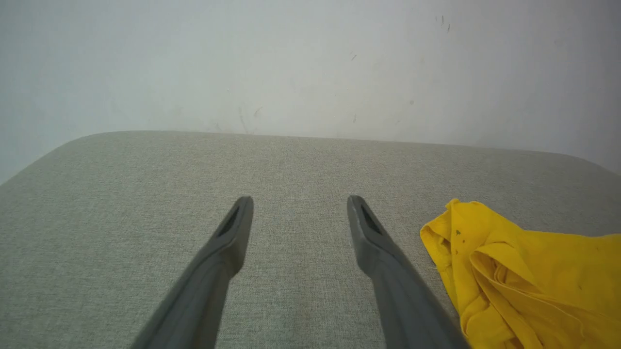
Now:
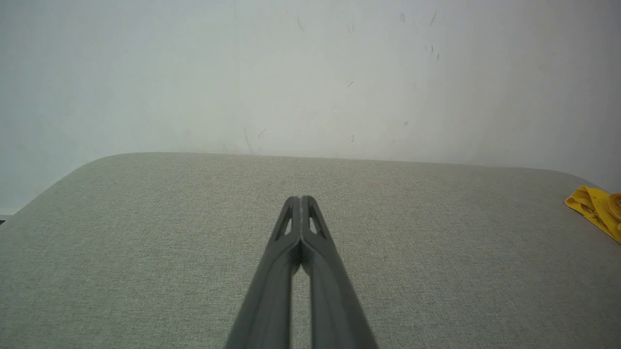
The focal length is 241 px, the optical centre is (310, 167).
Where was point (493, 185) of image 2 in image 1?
[505, 166]
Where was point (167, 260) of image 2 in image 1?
[149, 245]
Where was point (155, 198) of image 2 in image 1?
[139, 177]
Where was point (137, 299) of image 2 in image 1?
[112, 290]
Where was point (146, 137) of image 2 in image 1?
[133, 116]
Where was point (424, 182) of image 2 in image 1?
[433, 162]
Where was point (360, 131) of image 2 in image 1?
[363, 110]
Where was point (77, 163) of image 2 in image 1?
[61, 143]
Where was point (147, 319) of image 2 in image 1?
[124, 313]
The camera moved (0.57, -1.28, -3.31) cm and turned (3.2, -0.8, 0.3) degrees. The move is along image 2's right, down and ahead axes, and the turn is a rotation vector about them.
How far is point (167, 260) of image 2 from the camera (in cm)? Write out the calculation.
Same point in image 1: (149, 245)
Lens distortion: small
Corrected for the turn = (149, 245) rotated by (-3.2, 0.8, -0.3) degrees = (151, 260)
Shift in x = 151 - 167 = -16 px
Pixels from centre = 151 - 310 = -159 px
Depth = (focal length * move right - pixels from centre * move ahead) / shift = (241 * 0.57 - (-159) * (-3.31)) / (-16) = (137.37 - 526.29) / (-16) = -388.92 / (-16) = 24.3 cm
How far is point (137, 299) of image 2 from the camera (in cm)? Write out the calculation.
Same point in image 1: (112, 290)
Lens distortion: too large to triangulate
Depth by eye ≈ 20.5 cm
